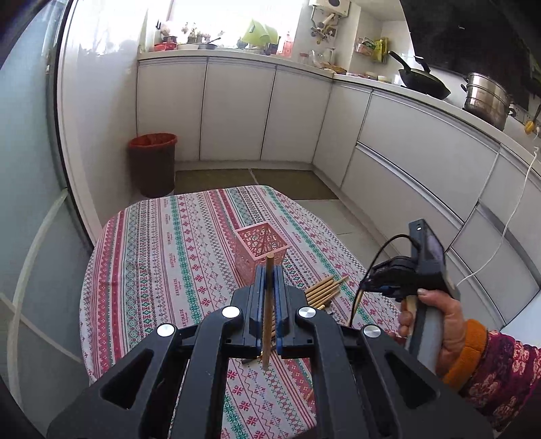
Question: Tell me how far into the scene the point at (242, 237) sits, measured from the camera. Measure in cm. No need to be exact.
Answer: 38cm

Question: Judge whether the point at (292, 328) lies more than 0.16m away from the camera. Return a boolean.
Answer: false

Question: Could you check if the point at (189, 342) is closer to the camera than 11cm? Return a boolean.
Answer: true

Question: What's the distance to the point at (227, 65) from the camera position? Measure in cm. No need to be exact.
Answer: 89cm

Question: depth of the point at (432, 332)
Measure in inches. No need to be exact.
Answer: 6in

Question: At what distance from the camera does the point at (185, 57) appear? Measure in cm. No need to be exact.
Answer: 78cm

